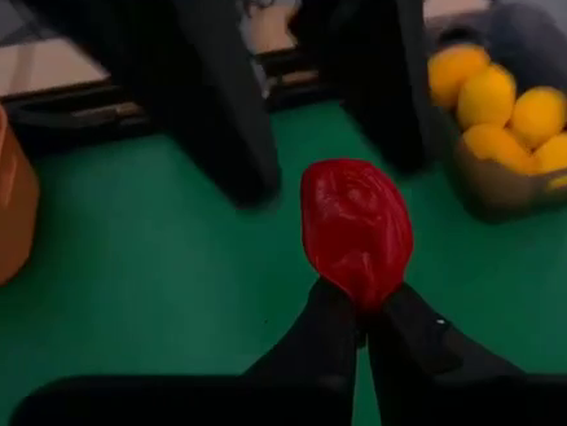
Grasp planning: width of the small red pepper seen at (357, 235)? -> 1.0 in
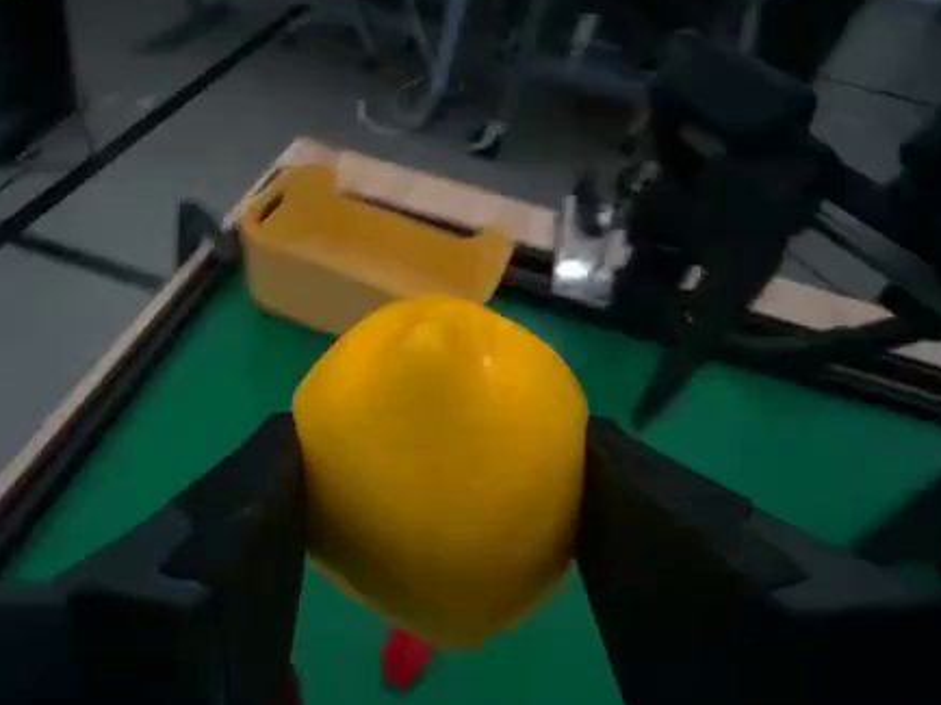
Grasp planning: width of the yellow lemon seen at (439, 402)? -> 1.5 in
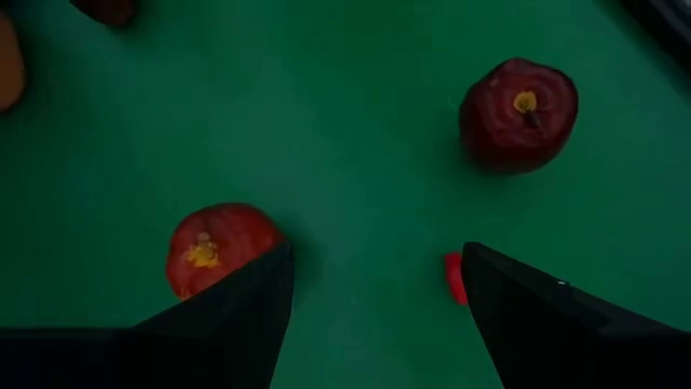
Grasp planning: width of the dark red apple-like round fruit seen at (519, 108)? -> 2.5 in
